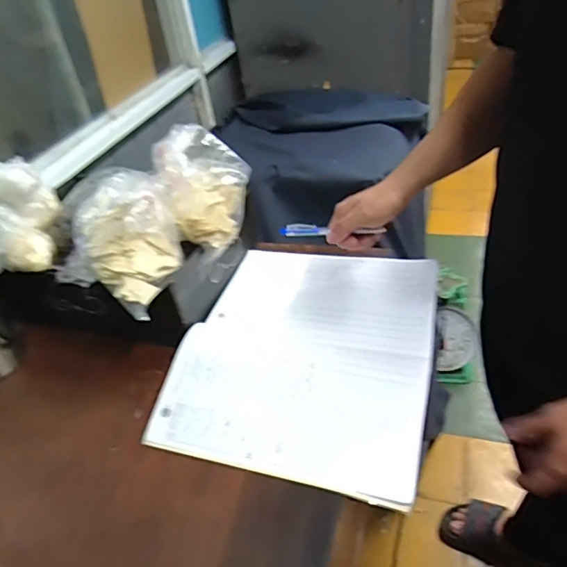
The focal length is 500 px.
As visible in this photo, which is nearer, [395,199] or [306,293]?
[395,199]

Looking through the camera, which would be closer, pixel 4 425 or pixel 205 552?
pixel 205 552

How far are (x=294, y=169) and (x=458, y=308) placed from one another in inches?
25.55

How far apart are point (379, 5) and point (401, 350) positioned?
3.564ft

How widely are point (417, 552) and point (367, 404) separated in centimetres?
72.6

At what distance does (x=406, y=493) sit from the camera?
0.478 m

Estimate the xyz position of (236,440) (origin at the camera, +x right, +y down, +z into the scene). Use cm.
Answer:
(-5.1, 17.0, 53.4)

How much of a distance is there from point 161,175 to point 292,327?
9.79 inches

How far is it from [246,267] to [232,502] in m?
0.365

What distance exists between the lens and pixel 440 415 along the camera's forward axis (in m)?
1.378

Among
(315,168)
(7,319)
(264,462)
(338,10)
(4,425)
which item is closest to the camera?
(264,462)

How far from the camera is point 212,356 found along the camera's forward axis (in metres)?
0.591

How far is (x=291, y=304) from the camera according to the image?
67.8 centimetres

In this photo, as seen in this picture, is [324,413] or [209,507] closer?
[209,507]

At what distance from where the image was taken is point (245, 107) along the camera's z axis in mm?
1502

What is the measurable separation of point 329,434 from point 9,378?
44.2 cm

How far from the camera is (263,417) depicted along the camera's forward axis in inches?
21.42

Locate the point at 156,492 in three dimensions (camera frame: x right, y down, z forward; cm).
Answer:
(-12.9, 21.4, 50.6)

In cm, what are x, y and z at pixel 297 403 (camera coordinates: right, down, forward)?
(1.5, 13.3, 54.9)

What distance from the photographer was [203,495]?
1.629 feet

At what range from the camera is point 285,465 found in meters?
0.516

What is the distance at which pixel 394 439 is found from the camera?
1.701ft

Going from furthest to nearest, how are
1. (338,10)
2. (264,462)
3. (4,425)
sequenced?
(338,10) > (4,425) > (264,462)
